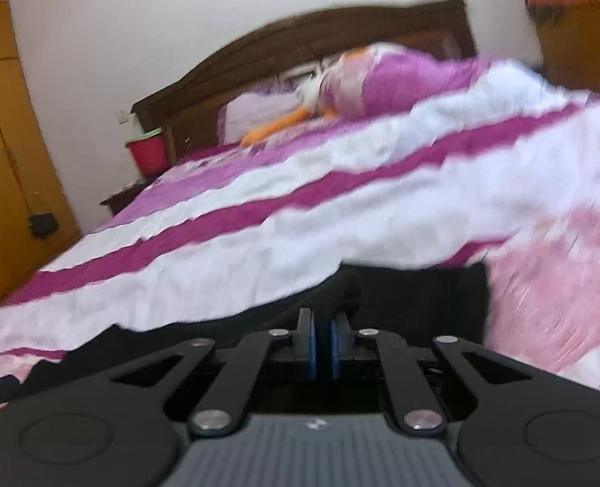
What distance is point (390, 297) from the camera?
25.1cm

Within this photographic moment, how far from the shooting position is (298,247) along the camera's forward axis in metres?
0.374

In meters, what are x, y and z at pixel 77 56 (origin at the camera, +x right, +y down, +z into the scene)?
(-1.607, -1.297, 1.952)

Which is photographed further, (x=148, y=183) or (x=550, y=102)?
(x=148, y=183)

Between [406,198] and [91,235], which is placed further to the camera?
[91,235]

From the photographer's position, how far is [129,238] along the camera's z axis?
2.694ft

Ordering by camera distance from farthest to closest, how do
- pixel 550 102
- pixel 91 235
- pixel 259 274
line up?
pixel 91 235 → pixel 550 102 → pixel 259 274

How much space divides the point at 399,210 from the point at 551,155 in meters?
0.206

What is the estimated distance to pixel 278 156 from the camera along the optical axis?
40.55 inches

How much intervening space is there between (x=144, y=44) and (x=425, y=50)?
1.727m

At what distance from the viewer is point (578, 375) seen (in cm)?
13.8

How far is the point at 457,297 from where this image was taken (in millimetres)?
218

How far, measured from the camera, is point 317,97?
136.1 cm

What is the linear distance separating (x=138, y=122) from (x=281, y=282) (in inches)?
88.38

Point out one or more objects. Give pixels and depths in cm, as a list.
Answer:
- black garment (410, 299): 24.0 cm

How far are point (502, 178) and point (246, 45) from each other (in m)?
1.935

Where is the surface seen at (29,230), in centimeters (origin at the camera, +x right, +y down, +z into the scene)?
(-186.1, -6.4, 197.1)

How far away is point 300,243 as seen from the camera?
380mm
